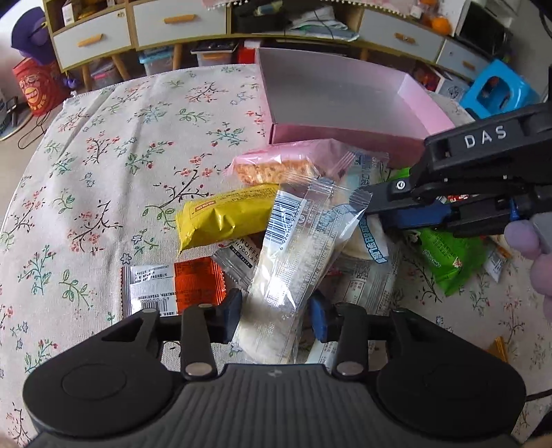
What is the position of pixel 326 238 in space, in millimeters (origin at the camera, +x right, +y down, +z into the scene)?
(27, 2, 128)

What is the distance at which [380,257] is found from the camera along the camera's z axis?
0.141 metres

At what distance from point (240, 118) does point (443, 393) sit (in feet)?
0.943

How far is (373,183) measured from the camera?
162 mm

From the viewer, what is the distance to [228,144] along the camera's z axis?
239 millimetres

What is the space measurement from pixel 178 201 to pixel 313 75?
268 mm

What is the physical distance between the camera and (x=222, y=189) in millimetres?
211

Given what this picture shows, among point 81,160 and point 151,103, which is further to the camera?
point 151,103

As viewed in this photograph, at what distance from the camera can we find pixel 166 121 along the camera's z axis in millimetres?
253

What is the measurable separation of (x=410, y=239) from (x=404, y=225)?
0.033 m

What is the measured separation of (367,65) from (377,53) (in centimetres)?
113.5

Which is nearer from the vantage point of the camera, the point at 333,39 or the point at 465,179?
the point at 465,179

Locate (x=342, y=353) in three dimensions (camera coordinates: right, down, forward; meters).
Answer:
(0.020, 0.034, 0.067)

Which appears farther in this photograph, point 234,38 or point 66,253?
point 234,38

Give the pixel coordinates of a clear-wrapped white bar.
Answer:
[293,248]

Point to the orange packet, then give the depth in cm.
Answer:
(193, 283), 16.2 cm

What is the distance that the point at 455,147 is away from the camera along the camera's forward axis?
8.1 centimetres

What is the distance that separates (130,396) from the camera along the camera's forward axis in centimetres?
4.3

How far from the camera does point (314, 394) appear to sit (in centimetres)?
5.1
